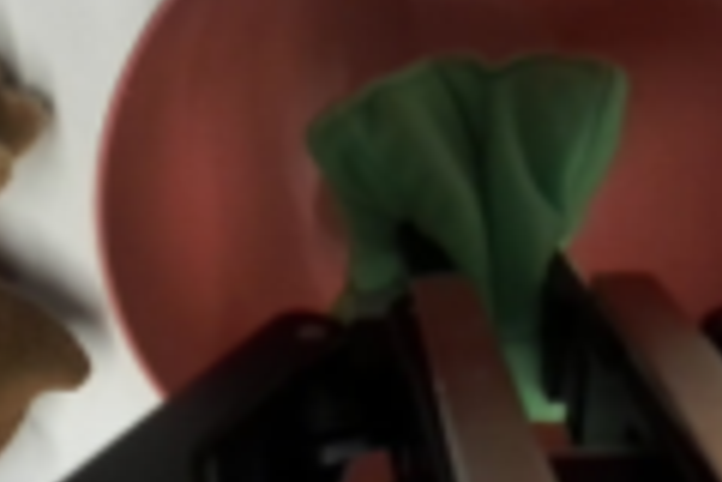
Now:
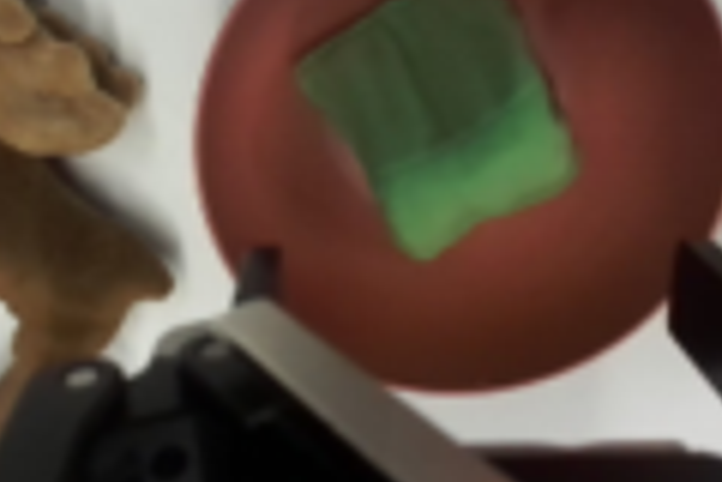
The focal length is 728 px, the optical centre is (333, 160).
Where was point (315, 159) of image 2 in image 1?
[274, 211]
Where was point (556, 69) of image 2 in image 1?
hidden
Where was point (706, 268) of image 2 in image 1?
on the gripper
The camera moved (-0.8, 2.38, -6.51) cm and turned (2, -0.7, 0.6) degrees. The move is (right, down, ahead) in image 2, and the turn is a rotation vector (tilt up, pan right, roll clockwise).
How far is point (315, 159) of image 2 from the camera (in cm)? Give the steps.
In image 1: (274, 211)
Lens distortion: small
With the camera's turn undone = (274, 211) rotated by (-2, 0.7, -0.6) degrees = (283, 237)
Shift in y = 237 - 159 = 78 px
Pixels from centre = 237 - 160 = 77 px
Depth = (focal length * move down - pixels from centre * move ahead) / shift = (728 * 2.38 - 77 * (-6.51)) / 78 = (1732.64 - (-501.27)) / 78 = 2233.91 / 78 = 28.6 cm
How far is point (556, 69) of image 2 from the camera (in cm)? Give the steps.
In image 1: hidden, so can't triangulate
Estimated depth ~ 28.1 cm
